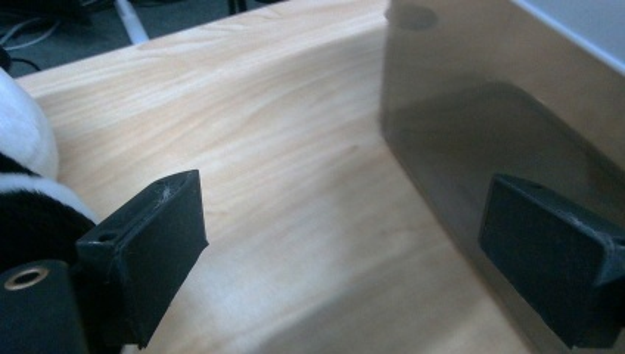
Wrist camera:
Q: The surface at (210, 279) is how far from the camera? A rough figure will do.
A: Roughly 16 cm
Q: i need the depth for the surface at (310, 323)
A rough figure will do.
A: Roughly 14 cm
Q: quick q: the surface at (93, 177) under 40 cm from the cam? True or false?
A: True
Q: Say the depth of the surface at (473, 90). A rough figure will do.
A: Roughly 12 cm
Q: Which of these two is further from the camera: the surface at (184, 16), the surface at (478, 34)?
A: The surface at (184, 16)
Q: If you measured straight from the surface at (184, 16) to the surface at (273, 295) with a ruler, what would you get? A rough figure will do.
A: Roughly 160 cm
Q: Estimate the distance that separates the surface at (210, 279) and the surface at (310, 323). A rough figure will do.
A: Roughly 5 cm
